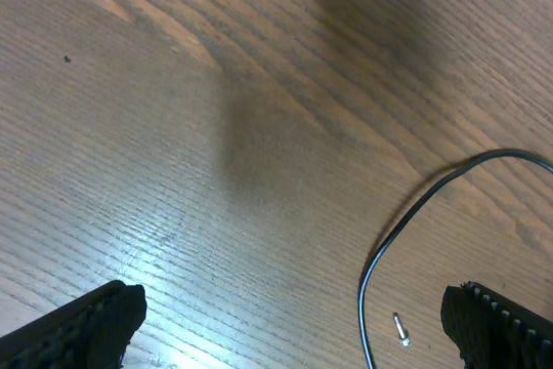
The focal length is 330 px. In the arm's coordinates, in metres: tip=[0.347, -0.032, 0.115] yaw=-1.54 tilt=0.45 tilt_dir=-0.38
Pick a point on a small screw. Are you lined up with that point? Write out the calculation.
Small screw: pixel (405, 337)
Spot straight below the gripper: (256, 227)
Error right in the picture ≈ 0.108 m
Error up in the picture ≈ -0.084 m
Picture right, in the arm's axes = (cos(yaw), sin(yaw)) = (cos(-1.54), sin(-1.54)) = (0.031, -1.000)
Picture up, in the arm's axes = (-sin(yaw), cos(yaw)) = (1.000, 0.031)
Move = error right * picture right + error up * picture up = 0.108 * (0.031, -1.000) + (-0.084) * (1.000, 0.031) = (-0.081, -0.111) m
New position = tip + move = (0.347, -0.032) + (-0.081, -0.111) = (0.266, -0.143) m
Length of the move = sqrt((-0.081)^2 + (-0.111)^2) = 0.137 m
Lined up (within 0.02 m)? 0.137 >= 0.02, so no
